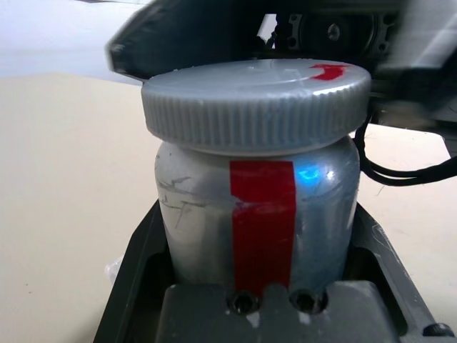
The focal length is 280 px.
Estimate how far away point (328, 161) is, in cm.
6.7
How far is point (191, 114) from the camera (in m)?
0.062
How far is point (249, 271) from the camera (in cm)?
7.2
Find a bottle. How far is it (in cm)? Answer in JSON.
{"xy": [258, 168], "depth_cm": 6.4}
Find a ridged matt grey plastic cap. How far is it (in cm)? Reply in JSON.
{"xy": [258, 107], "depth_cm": 5.8}
